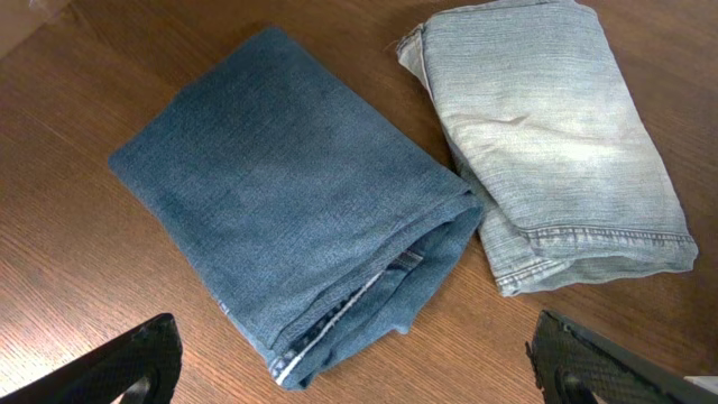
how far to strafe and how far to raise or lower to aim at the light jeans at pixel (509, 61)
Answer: Shift 123 millimetres right and 46 millimetres up.
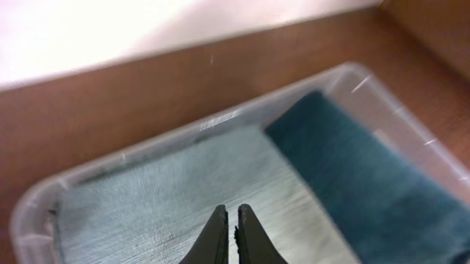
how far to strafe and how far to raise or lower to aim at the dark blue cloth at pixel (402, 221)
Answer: Shift 163 millimetres right and 107 millimetres down.
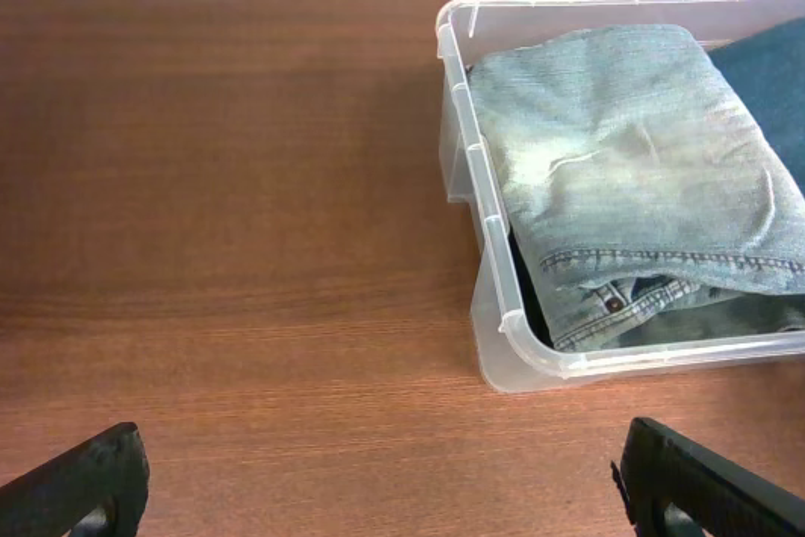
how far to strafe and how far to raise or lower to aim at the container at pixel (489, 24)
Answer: Shift 76 millimetres right and 79 millimetres up.
